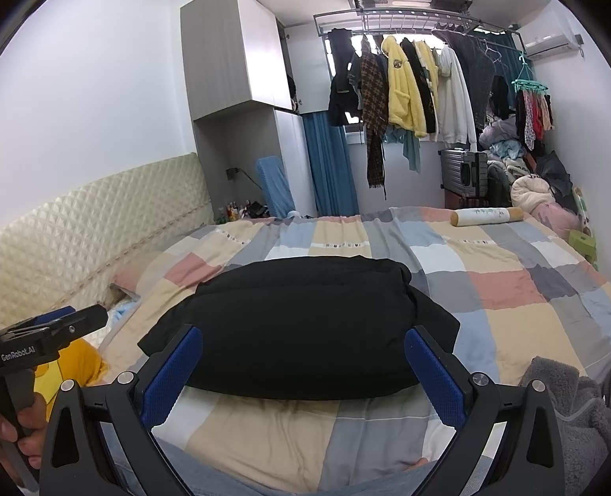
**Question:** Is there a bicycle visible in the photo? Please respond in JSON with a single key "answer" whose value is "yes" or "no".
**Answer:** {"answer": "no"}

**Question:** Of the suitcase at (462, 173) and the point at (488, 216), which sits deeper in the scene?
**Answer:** The suitcase.

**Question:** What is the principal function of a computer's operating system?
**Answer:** An operating system manages a computer's hardware and provides services that allow other programs to run.

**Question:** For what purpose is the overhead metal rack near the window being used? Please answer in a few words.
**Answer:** Hanging clothes

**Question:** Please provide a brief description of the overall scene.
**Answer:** The photo shows a bedroom with a large bed covered in a multicoloured patchwork-patterned bedspread, on which a black fabric item is laid out. Behind the bed are grey cabinets, blue curtains and clothes on an overhead rack, with more belongings piled in the corner. Two dark gripper fingers with blue pads extend into the foreground, and part of a hand holding a device is visible at the left.

